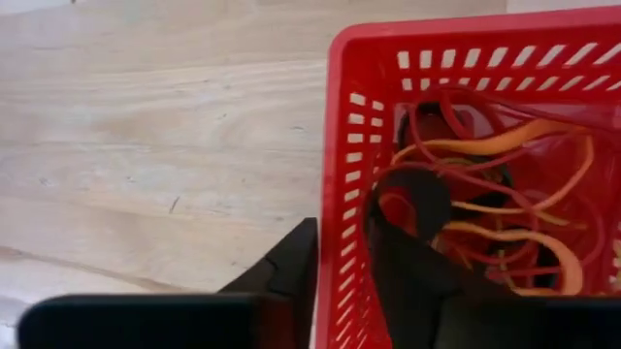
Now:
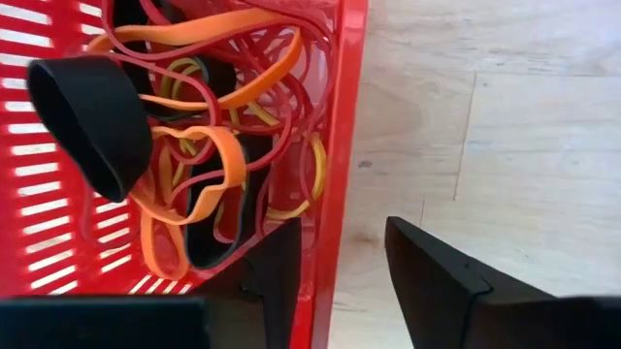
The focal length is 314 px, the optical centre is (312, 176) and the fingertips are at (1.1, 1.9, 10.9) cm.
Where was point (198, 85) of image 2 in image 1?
[514, 194]
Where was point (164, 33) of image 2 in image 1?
[471, 146]
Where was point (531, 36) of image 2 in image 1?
out of view
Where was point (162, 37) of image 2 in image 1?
[468, 149]
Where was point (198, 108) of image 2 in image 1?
[511, 213]
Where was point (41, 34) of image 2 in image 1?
[357, 150]
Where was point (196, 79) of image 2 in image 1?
[509, 187]
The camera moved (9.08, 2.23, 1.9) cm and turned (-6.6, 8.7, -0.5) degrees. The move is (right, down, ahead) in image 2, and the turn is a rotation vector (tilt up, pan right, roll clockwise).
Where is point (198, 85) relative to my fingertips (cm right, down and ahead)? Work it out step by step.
Same point in image 1: (514, 194)
Lens distortion: small
With the camera's turn undone = (514, 194) rotated by (6.6, -8.7, 0.5) degrees = (452, 159)
Disparity in x = 452 - 198 = 254 px
Pixels from centre = 452 - 312 = 140 px
Depth = (focal length * move right - pixels from centre * move ahead) / disparity = (314 * 9.08 - 140 * 1.9) / 254 = (2851.12 - 266) / 254 = 2585.12 / 254 = 10.2 cm
Right of the camera = (x - centre x) * depth / focal length = (198 - 312) * 10.2 / 314 = -3.7 cm
Down from the camera = (y - centre y) * depth / focal length = (85 - 176) * 10.2 / 314 = -3.0 cm
Offset = (right, down, depth) - fingertips = (-3.7, -3.0, 10.2) - (1.1, 1.9, 10.9) = (-4.8, -4.9, -0.7) cm
Would the fingertips close on that exact spot? no
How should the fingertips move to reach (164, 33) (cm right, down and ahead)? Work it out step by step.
Same point in image 1: (471, 146)
Lens distortion: small
With the camera's turn undone = (471, 146) rotated by (6.6, -8.7, 0.5) degrees = (417, 113)
Disparity in x = 417 - 164 = 253 px
Pixels from centre = 417 - 312 = 105 px
Depth = (focal length * move right - pixels from centre * move ahead) / disparity = (314 * 9.08 - 105 * 1.9) / 253 = (2851.12 - 199.5) / 253 = 2651.62 / 253 = 10.5 cm
Right of the camera = (x - centre x) * depth / focal length = (164 - 312) * 10.5 / 314 = -4.9 cm
Down from the camera = (y - centre y) * depth / focal length = (33 - 176) * 10.5 / 314 = -4.8 cm
Offset = (right, down, depth) - fingertips = (-4.9, -4.8, 10.5) - (1.1, 1.9, 10.9) = (-6.0, -6.7, -0.4) cm
Would the fingertips close on that exact spot? no
